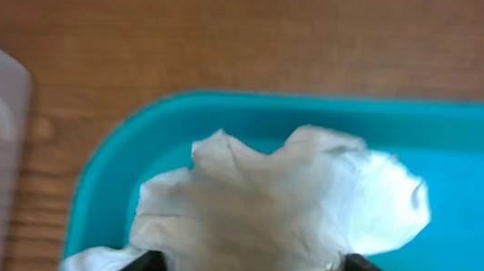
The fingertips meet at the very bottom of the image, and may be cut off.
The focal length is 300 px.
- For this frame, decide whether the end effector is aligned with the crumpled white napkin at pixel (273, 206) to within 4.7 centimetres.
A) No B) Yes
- B
